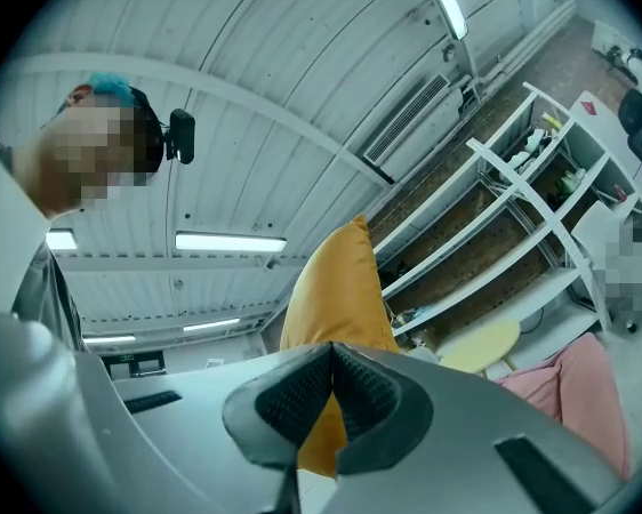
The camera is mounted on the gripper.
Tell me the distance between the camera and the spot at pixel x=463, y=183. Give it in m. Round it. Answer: 1.4 metres
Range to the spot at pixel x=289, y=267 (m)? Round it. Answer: 3.2 metres
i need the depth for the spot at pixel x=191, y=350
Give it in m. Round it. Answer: 4.0 metres
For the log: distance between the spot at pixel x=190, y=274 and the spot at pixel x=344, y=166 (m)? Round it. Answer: 2.8 metres
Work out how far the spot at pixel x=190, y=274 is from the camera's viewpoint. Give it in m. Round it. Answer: 2.5 metres
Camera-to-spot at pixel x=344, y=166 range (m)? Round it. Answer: 2.1 metres
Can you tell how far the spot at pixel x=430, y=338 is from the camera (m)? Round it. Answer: 1.6 metres
